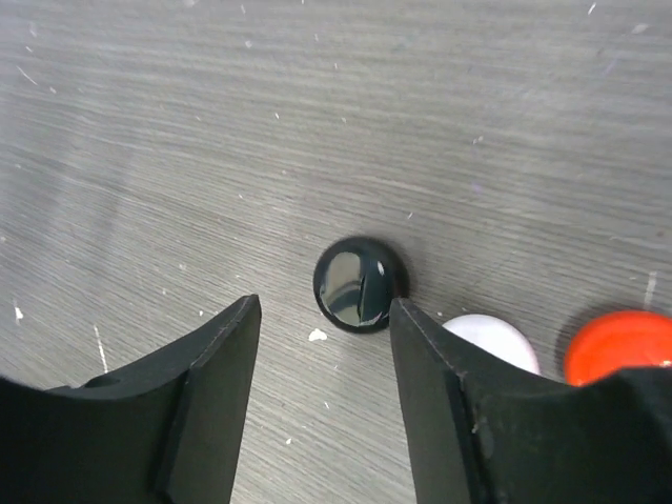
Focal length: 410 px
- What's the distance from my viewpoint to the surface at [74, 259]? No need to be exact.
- 31 centimeters
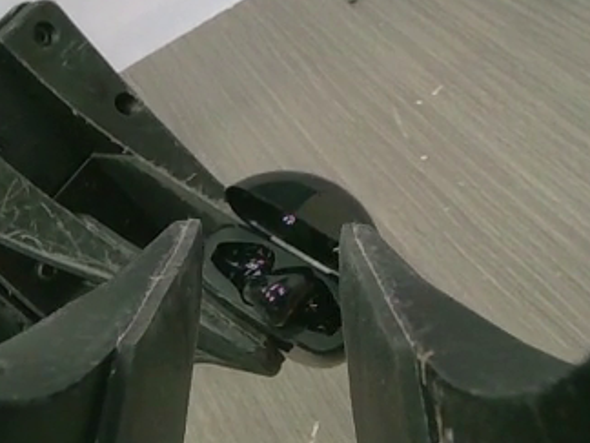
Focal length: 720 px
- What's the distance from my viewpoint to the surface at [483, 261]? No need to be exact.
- 45 centimeters
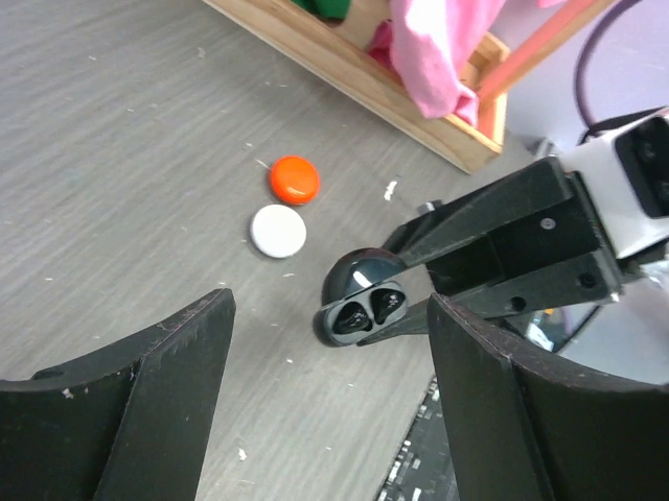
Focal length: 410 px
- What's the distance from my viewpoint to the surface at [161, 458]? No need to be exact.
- 9 centimeters
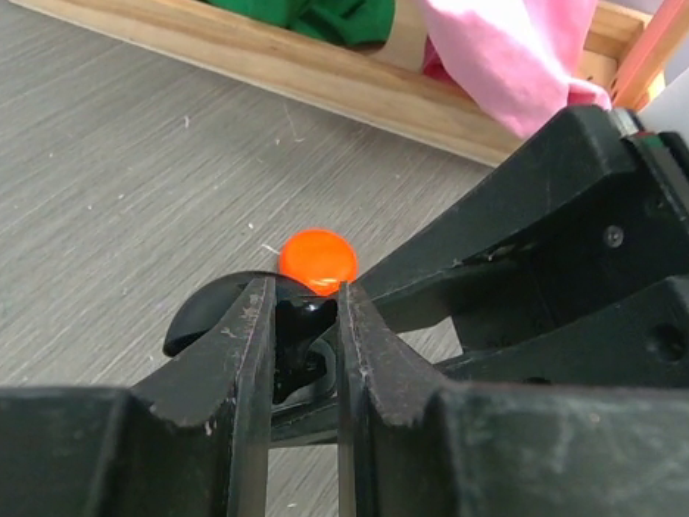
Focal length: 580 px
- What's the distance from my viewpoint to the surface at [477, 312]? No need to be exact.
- 20 centimeters
